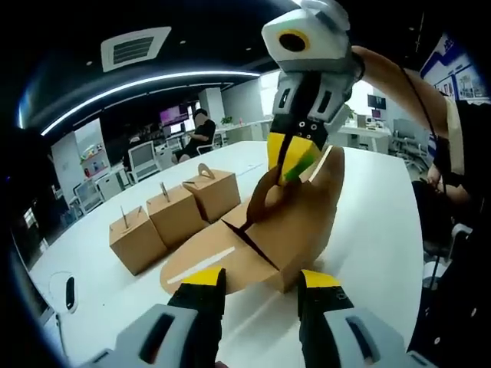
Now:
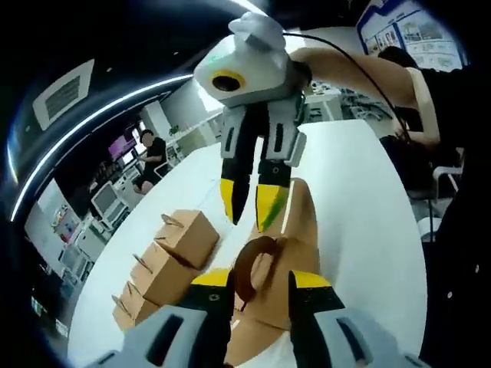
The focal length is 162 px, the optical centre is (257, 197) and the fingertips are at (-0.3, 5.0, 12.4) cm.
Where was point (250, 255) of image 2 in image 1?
[269, 181]
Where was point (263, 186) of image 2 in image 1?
[298, 138]
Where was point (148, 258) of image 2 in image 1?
[171, 192]
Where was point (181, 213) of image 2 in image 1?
[215, 171]
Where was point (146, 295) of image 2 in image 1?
[153, 217]
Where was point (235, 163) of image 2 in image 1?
[289, 120]
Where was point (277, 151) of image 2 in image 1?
[320, 112]
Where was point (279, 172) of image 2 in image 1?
[316, 130]
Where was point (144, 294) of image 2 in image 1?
[152, 214]
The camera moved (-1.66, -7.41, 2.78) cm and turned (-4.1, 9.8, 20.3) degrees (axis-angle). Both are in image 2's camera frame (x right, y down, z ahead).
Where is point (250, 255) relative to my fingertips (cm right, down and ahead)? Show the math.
In image 1: (269, 181)
Lens distortion: small
With the camera's turn undone = (269, 181) rotated by (4.1, -9.8, -20.3) degrees = (233, 171)
Disparity in y = 171 - 255 = -84 px
Pixels from centre = 171 - 197 = -26 px
Depth = (focal length * move down - pixels from centre * move ahead) / disparity = (162 * (-7.41) - (-26) * 2.78) / (-84) = (-1200.42 - (-72.28)) / (-84) = -1128.14 / (-84) = 13.4 cm
Right of the camera: about -0.6 cm
Down from the camera: about 5.1 cm
From the fingertips = (right, down, depth) - fingertips = (-0.6, 5.1, 13.4) - (-0.3, 5.0, 12.4) = (-0.3, 0.1, 1.0) cm
Between the fingers? maybe
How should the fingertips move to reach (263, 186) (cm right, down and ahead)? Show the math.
In image 1: (298, 138)
Lens distortion: small
With the camera's turn undone = (298, 138) rotated by (4.1, -9.8, -20.3) degrees = (246, 120)
Disparity in y = 120 - 186 = -66 px
Pixels from centre = 120 - 197 = -77 px
Depth = (focal length * move down - pixels from centre * move ahead) / disparity = (162 * (-7.41) - (-77) * 2.78) / (-66) = (-1200.42 - (-214.06)) / (-66) = -986.36 / (-66) = 14.9 cm
Right of the camera = (x - centre x) * depth / focal length = (263 - 257) * 14.9 / 162 = 0.6 cm
Down from the camera = (y - centre y) * depth / focal length = (186 - 197) * 14.9 / 162 = -1.0 cm
From the fingertips = (right, down, depth) - fingertips = (0.6, -1.0, 14.9) - (-0.3, 5.0, 12.4) = (0.9, -6.0, 2.5) cm
Between the fingers? no
